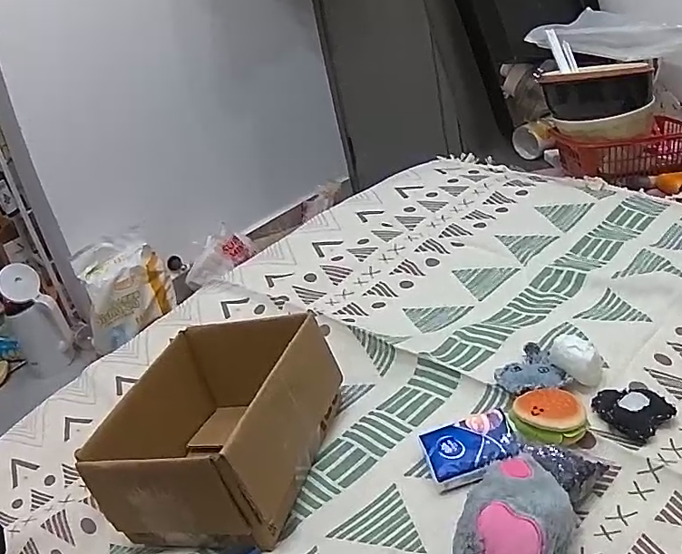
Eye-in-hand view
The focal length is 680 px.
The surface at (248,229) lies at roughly one hundred ninety-seven centimetres from the camera.
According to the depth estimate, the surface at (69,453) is seventy centimetres from the camera.
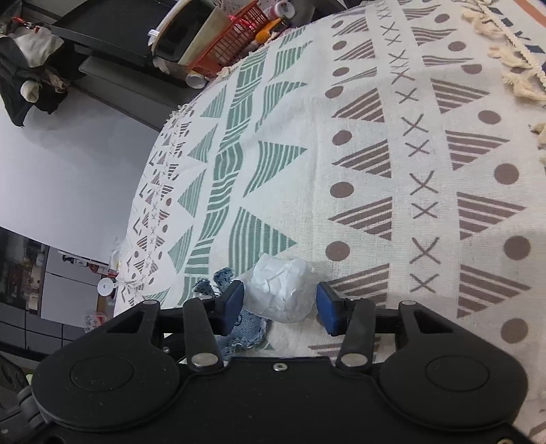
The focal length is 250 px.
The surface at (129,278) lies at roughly forty-six centimetres from the camera.
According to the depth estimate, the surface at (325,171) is twenty centimetres from the camera.
